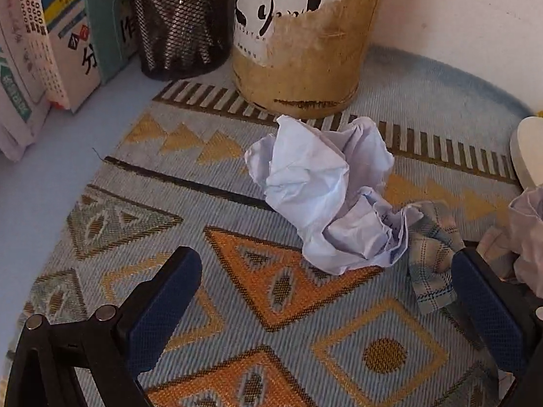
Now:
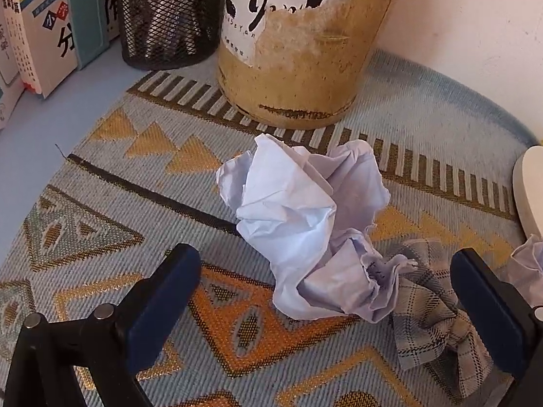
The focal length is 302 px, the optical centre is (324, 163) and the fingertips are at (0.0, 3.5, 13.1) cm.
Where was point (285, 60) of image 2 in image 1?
[293, 57]
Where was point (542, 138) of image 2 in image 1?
[537, 110]
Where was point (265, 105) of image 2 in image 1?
[279, 99]
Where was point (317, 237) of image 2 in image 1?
[335, 196]
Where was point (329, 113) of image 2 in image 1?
[336, 101]
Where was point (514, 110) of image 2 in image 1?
[507, 86]
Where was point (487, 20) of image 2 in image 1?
[469, 5]
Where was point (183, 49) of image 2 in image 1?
[199, 59]
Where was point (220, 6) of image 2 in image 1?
[229, 18]
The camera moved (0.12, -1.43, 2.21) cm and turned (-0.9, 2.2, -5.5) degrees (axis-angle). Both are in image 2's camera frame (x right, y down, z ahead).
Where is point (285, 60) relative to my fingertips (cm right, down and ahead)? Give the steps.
Match in image 1: (293, 57)
Lens distortion: small
With the camera's turn undone = (293, 57) rotated by (0.9, -2.2, 5.5) degrees = (292, 48)
Shift in y = 48 - 60 = -12 px
Pixels from centre = 48 - 163 = -115 px
Depth = (focal length * move down - pixels from centre * move ahead) / shift = (302 * (-1.43) - (-115) * 2.21) / (-12) = (-431.86 - (-254.15)) / (-12) = -177.71 / (-12) = 14.8 cm
Right of the camera ≈ -2.0 cm
Down from the camera ≈ -5.3 cm
Offset = (right, down, depth) - fingertips = (-2.0, -5.3, 14.8) - (0.0, 3.5, 13.1) = (-2.0, -8.8, 1.7) cm
Between the fingers? no
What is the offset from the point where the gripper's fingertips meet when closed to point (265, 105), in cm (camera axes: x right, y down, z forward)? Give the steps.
Match in image 1: (279, 99)
Lens distortion: small
With the camera's turn undone = (279, 99) rotated by (0.9, -2.2, 5.5) degrees = (274, 89)
Shift in y = 89 - 105 = -16 px
Pixels from centre = 89 - 163 = -74 px
Depth = (focal length * move down - pixels from centre * move ahead) / shift = (302 * (-1.43) - (-74) * 2.21) / (-16) = (-431.86 - (-163.54)) / (-16) = -268.32 / (-16) = 16.8 cm
Right of the camera = (x - centre x) * depth / focal length = (265 - 324) * 16.8 / 302 = -3.3 cm
Down from the camera = (y - centre y) * depth / focal length = (105 - 163) * 16.8 / 302 = -3.2 cm
Offset = (right, down, depth) - fingertips = (-3.3, -3.2, 16.8) - (0.0, 3.5, 13.1) = (-3.3, -6.7, 3.7) cm
Between the fingers? no
